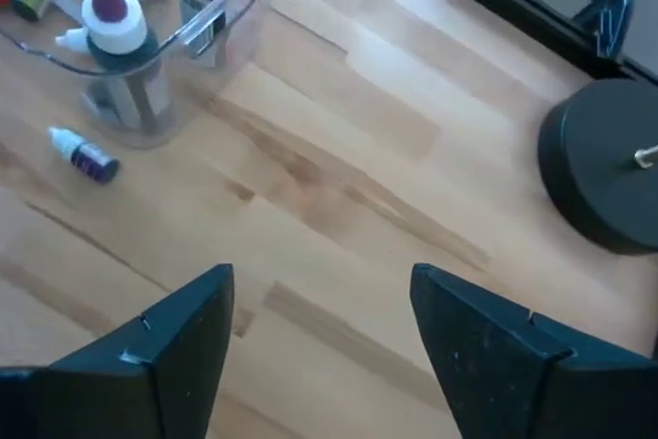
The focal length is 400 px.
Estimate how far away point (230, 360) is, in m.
0.252
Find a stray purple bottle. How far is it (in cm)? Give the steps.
Location: (85, 154)
Opposite edges: (48, 132), (114, 176)
Apparent size = sqrt((114 - 48)**2 + (176 - 132)**2) = 79 px
True size ~ 5.0 cm
Distance from the camera = focal length * true size / apparent size = 400 * 5.0 / 79 = 25.3 cm
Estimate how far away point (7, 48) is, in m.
0.274
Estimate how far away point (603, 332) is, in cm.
30.8
